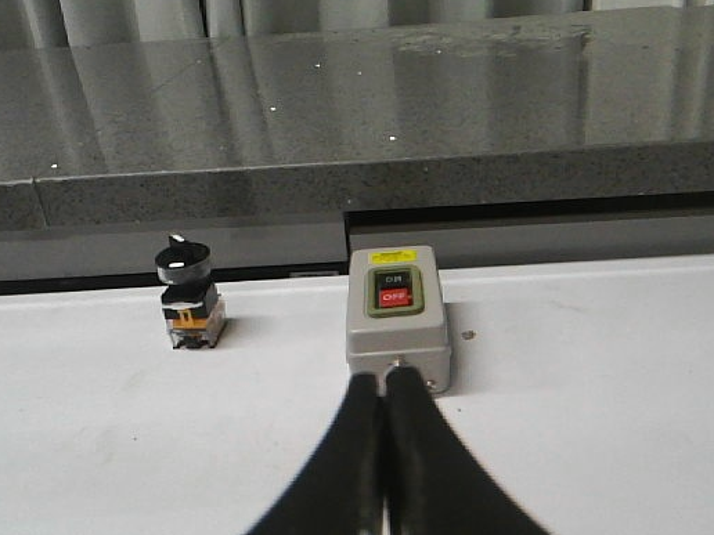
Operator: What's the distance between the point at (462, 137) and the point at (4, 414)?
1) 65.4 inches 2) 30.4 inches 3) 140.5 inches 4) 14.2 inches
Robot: 4)
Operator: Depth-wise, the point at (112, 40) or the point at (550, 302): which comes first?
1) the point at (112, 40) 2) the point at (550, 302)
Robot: 2)
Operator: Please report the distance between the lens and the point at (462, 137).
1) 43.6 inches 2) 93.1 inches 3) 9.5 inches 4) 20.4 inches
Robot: 4)
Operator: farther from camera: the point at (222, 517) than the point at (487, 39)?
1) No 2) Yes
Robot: 1)
